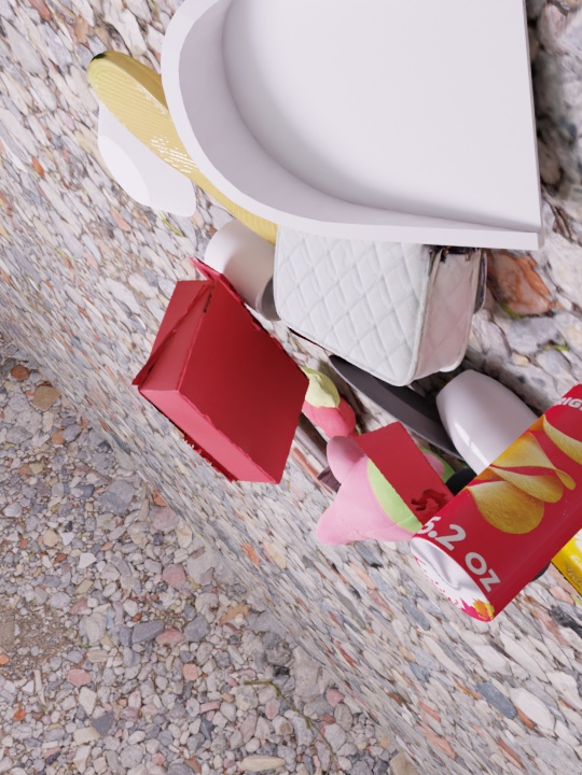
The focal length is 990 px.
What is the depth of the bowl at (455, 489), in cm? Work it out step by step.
Edge pixels: (454, 472), (535, 579)
True size: about 12.9 cm
Size in the image = sqrt((535 - 454)^2 + (579 - 472)^2) = 134 px
Distance = focal length * true size / size in the image = 990 * 12.9 / 134 = 95.3 cm
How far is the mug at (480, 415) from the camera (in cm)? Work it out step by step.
Edge pixels: (447, 382), (508, 446)
True size: about 7.7 cm
Size in the image = sqrt((508 - 447)^2 + (446 - 382)^2) = 88 px
Distance = focal length * true size / size in the image = 990 * 7.7 / 88 = 86.6 cm
